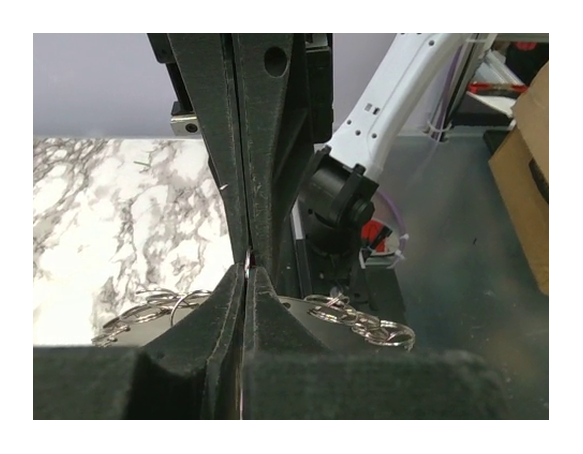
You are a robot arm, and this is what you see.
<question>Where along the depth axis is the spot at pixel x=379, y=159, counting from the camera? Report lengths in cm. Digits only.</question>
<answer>47.5</answer>
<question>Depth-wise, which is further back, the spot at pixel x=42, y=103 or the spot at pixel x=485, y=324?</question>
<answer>spot at pixel x=42, y=103</answer>
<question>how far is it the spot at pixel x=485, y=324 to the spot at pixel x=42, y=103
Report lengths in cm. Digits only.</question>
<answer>77.4</answer>
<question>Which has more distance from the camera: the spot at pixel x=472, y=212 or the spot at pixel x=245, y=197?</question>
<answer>spot at pixel x=472, y=212</answer>
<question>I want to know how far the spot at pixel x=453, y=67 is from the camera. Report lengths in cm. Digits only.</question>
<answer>72.5</answer>
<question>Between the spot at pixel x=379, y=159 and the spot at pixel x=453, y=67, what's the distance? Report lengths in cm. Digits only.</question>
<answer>36.4</answer>
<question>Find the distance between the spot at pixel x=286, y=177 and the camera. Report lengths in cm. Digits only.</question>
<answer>17.6</answer>
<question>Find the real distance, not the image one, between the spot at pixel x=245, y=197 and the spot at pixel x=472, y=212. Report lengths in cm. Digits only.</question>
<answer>60.2</answer>
